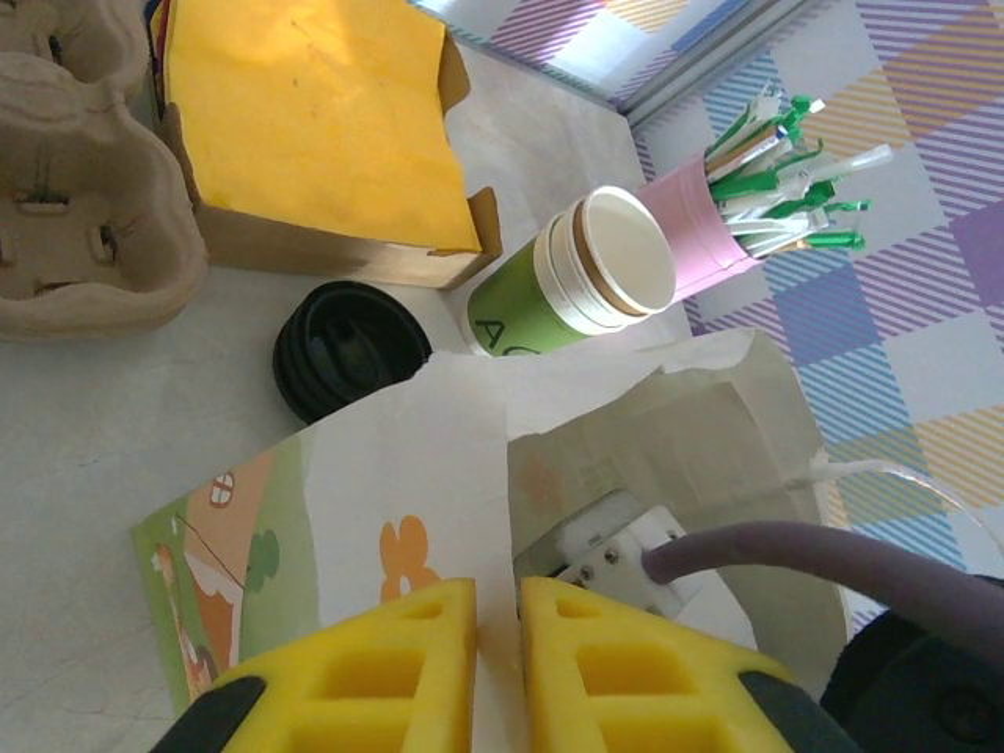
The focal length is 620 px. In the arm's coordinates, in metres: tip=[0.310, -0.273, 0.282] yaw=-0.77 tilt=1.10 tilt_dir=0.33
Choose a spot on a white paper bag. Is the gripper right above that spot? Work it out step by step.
White paper bag: pixel (392, 487)
Going straight down, the gripper lands at: (102, 661)
Gap right in the picture ≈ 0.001 m
Gap up in the picture ≈ 0.028 m
Picture right, in the arm's axes = (cos(yaw), sin(yaw)) = (cos(-0.77), sin(-0.77)) = (0.718, -0.696)
Picture up, in the arm's axes = (-sin(yaw), cos(yaw)) = (0.696, 0.718)
Move = gap right × picture right + gap up × picture up = 0.001 × (0.718, -0.696) + 0.028 × (0.696, 0.718) = (0.020, 0.019) m
New position = tip + move = (0.310, -0.273) + (0.020, 0.019) = (0.330, -0.254) m
Length of the move = √(0.020² + 0.019²) = 0.028 m
Lined up (within 0.02 m)? 0.028 ≥ 0.02, so no
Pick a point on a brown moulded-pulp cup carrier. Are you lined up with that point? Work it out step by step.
Brown moulded-pulp cup carrier: pixel (79, 204)
Going straight down, the gripper lands at: (102, 661)
Gap right in the picture ≈ -0.066 m
Gap up in the picture ≈ 0.200 m
Picture right, in the arm's axes = (cos(yaw), sin(yaw)) = (cos(-0.77), sin(-0.77)) = (0.718, -0.696)
Picture up, in the arm's axes = (-sin(yaw), cos(yaw)) = (0.696, 0.718)
Move = gap right × picture right + gap up × picture up = -0.066 × (0.718, -0.696) + 0.200 × (0.696, 0.718) = (0.092, 0.190) m
New position = tip + move = (0.310, -0.273) + (0.092, 0.190) = (0.402, -0.083) m
Length of the move = √(0.092² + 0.190²) = 0.211 m
Lined up (within 0.02 m)? 0.211 ≥ 0.02, so no
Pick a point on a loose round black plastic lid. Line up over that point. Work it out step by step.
Loose round black plastic lid: pixel (349, 349)
Going straight down, the gripper lands at: (102, 661)
Gap right in the picture ≈ 0.082 m
Gap up in the picture ≈ 0.170 m
Picture right, in the arm's axes = (cos(yaw), sin(yaw)) = (cos(-0.77), sin(-0.77)) = (0.718, -0.696)
Picture up, in the arm's axes = (-sin(yaw), cos(yaw)) = (0.696, 0.718)
Move = gap right × picture right + gap up × picture up = 0.082 × (0.718, -0.696) + 0.170 × (0.696, 0.718) = (0.177, 0.065) m
New position = tip + move = (0.310, -0.273) + (0.177, 0.065) = (0.487, -0.208) m
Length of the move = √(0.177² + 0.065²) = 0.189 m
Lined up already (within 0.02 m)? 0.189 ≥ 0.02, so no
